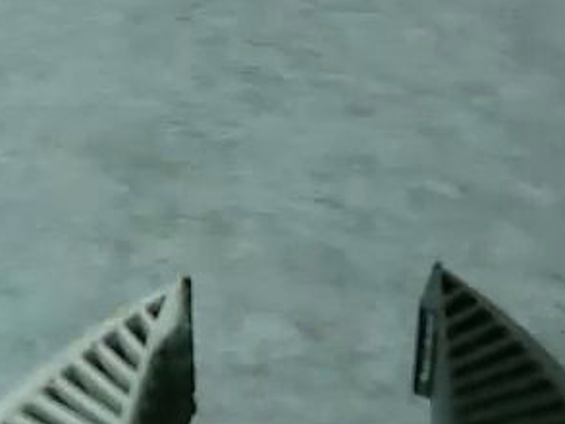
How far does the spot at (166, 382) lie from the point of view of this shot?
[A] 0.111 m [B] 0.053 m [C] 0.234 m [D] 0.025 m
A

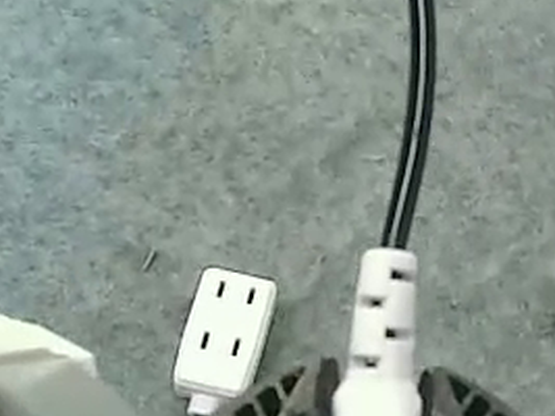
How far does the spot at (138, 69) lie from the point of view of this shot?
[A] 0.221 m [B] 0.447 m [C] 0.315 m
B

